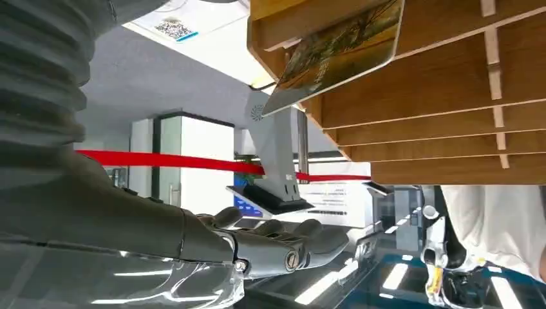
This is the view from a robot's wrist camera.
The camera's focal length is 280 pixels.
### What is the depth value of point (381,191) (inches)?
123.7 in

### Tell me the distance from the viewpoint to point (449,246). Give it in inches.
64.6 in

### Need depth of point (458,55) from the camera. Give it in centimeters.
15.3 cm

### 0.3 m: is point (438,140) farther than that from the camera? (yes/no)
no

